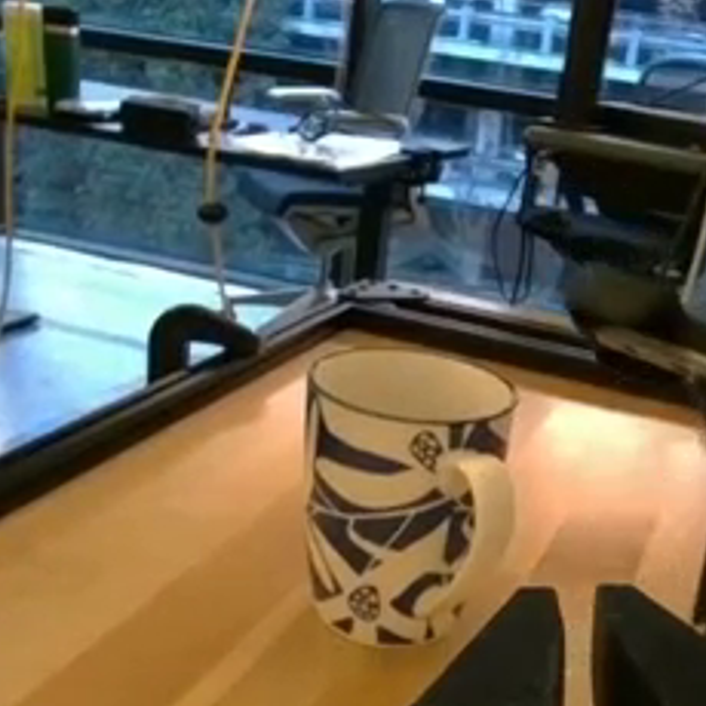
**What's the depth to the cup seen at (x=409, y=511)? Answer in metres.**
0.381 m, roughly.

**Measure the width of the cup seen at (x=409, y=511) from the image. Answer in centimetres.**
About 8.0 cm, judging by the image.

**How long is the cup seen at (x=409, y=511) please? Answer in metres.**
close to 0.122 m

